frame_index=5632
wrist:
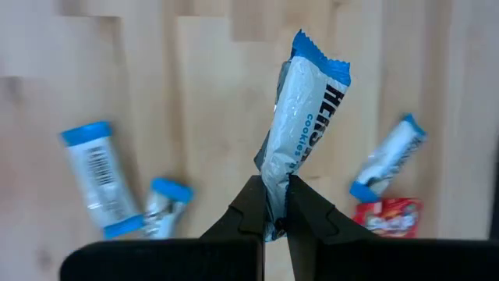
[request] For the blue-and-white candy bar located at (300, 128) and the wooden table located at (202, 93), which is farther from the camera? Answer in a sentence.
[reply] My answer is the wooden table.
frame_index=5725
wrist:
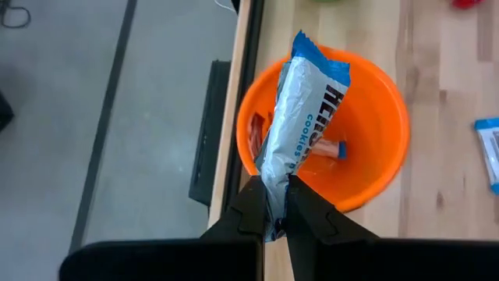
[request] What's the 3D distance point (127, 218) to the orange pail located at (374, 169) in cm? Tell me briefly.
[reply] Approximately 141.1 cm.
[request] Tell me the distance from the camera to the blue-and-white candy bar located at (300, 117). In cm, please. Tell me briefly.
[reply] Estimated at 9.3 cm.
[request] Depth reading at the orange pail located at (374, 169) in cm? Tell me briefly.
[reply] About 26.0 cm from the camera.
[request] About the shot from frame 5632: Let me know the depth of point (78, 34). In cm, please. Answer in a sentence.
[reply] The camera is 19.3 cm from point (78, 34).
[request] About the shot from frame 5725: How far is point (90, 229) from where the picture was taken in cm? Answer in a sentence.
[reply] It's roughly 140.0 cm from the lens.
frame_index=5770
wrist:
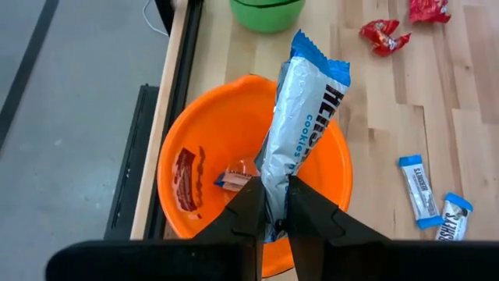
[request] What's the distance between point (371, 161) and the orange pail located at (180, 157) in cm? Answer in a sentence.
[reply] It's about 26.6 cm.
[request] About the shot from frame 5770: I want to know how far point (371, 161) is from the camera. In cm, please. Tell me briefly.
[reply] 35.8 cm.
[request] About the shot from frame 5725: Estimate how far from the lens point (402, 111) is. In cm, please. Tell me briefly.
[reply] Depth: 23.6 cm.
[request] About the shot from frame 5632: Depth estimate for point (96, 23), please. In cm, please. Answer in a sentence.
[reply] It's roughly 19.4 cm from the lens.
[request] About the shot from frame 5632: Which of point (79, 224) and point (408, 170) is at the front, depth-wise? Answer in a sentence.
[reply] Pretty sure it's point (79, 224).
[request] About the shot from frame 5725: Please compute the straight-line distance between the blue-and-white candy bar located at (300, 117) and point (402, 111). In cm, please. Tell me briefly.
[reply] Just about 19.0 cm.
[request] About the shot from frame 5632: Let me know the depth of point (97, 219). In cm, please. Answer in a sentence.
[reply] It's roughly 20.7 cm from the lens.
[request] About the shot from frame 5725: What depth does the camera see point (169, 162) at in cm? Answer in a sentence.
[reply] Its depth is about 134.8 cm.
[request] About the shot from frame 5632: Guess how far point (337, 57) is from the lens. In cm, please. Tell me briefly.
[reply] Estimated at 22.4 cm.
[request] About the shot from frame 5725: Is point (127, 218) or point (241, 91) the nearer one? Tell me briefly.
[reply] Closer: point (241, 91)
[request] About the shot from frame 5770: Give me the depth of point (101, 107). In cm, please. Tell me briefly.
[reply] Estimated at 124.3 cm.
